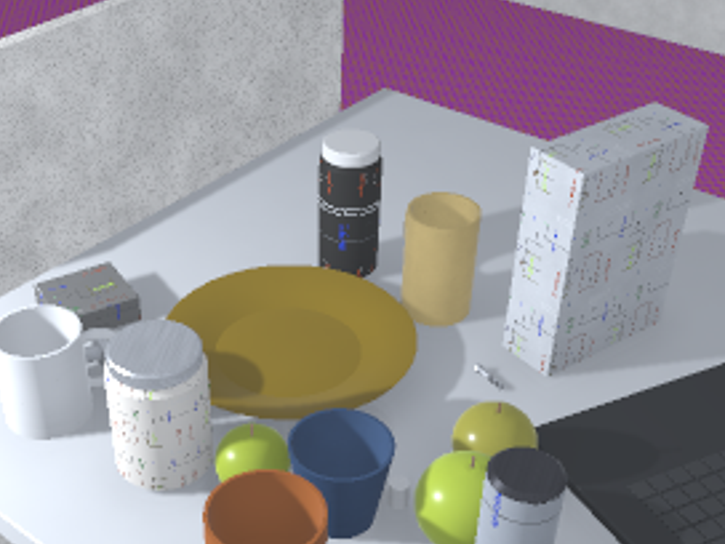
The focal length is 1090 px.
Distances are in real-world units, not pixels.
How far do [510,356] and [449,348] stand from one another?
5.8cm

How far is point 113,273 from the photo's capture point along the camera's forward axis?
3.585ft

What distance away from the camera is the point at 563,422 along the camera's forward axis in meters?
0.95

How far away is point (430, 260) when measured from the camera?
3.425ft

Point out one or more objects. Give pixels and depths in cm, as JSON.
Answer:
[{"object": "plate", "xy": [297, 340], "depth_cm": 105.1}, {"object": "can", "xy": [515, 534], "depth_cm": 72.3}, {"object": "mug", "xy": [265, 529], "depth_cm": 81.5}, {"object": "box", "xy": [601, 233], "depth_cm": 96.3}]

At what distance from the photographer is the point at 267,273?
111.9 centimetres

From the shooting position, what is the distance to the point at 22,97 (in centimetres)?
114.6

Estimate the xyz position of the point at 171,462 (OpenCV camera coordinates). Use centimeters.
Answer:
(-15.3, 15.3, 85.6)

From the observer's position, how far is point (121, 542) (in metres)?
0.83

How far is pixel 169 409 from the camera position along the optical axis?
82.6cm

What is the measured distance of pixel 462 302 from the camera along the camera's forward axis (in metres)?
1.08

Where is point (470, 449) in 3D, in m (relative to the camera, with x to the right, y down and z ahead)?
(0.085, 0.142, 0.872)
